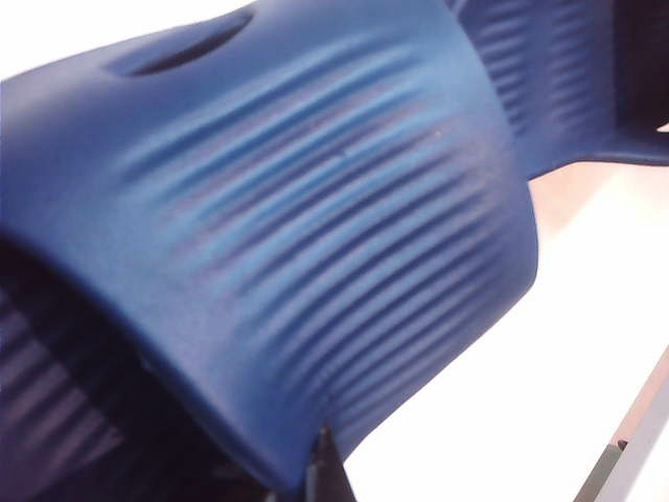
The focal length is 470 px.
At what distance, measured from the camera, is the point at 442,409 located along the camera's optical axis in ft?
0.800

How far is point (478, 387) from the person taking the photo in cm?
26.0

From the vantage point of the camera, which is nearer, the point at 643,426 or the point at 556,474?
the point at 556,474

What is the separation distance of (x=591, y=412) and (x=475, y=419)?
0.122 meters

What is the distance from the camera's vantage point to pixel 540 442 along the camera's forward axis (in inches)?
11.54

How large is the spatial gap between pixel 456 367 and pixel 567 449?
0.415 feet

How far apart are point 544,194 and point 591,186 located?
5.7cm

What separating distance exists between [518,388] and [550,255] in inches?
3.31

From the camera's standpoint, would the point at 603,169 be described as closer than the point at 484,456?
No

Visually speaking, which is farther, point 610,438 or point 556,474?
point 610,438

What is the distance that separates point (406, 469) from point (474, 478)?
0.172 feet

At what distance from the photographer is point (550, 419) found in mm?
299

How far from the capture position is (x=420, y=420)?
235 millimetres

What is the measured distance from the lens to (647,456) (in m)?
0.400

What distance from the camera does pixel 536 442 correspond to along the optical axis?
29.1 centimetres

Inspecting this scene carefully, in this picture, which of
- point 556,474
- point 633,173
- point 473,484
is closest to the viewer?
point 473,484

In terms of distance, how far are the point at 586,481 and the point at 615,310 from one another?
12.4 cm

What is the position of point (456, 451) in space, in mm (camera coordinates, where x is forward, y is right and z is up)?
(249, 59, -104)

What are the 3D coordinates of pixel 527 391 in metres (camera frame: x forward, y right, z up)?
(0.285, 0.110, -0.083)

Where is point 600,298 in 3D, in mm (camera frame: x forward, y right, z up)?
(333, 180, -32)

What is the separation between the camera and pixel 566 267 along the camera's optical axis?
12.13 inches

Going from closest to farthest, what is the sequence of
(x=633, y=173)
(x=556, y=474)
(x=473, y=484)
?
(x=473, y=484) < (x=556, y=474) < (x=633, y=173)

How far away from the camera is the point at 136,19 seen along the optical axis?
0.159 metres
